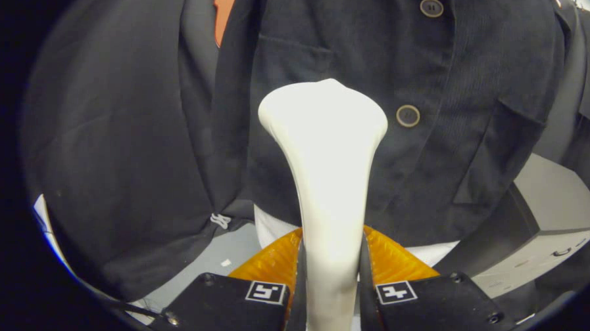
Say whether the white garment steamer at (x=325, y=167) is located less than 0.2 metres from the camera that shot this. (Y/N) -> Y.
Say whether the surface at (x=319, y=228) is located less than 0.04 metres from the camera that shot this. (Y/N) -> N.
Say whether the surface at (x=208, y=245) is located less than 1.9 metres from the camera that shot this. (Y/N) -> Y.
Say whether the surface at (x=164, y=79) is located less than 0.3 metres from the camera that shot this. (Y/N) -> N.
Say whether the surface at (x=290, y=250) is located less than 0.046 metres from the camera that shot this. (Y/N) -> N.
